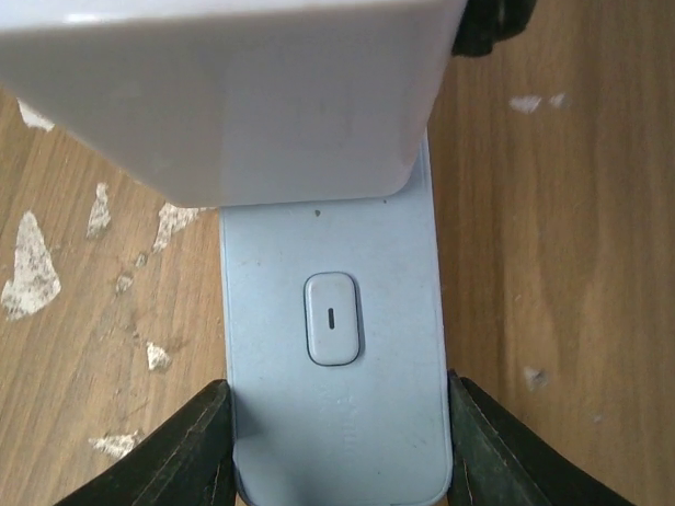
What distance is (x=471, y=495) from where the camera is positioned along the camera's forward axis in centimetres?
7.9

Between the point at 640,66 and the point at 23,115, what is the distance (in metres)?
0.207

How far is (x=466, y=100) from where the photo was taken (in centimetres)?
13.7

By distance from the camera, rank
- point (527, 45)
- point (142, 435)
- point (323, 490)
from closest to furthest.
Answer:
1. point (323, 490)
2. point (142, 435)
3. point (527, 45)

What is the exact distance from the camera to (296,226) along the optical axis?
8.9 centimetres

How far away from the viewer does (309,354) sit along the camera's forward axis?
85 millimetres

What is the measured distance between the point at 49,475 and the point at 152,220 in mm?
75

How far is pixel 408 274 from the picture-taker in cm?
8.7

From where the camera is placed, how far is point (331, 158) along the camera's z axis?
0.222 feet

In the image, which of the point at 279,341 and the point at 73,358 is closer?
the point at 279,341

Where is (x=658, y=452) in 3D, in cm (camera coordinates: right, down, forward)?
(7.9, 5.0, 10.4)

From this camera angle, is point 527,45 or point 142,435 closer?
point 142,435

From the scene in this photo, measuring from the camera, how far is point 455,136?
5.27 inches

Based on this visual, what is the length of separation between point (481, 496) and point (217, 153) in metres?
0.074

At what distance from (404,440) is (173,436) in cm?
4.2

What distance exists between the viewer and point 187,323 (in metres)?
0.122

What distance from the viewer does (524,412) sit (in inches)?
4.29

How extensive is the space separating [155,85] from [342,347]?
5.6cm

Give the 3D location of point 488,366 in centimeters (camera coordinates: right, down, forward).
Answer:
(4.0, 3.0, 11.3)

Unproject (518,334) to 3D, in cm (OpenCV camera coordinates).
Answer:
(4.9, 2.2, 11.5)

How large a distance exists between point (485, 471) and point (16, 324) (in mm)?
132

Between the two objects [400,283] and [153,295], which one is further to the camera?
[153,295]

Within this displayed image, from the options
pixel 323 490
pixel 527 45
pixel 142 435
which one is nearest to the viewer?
pixel 323 490
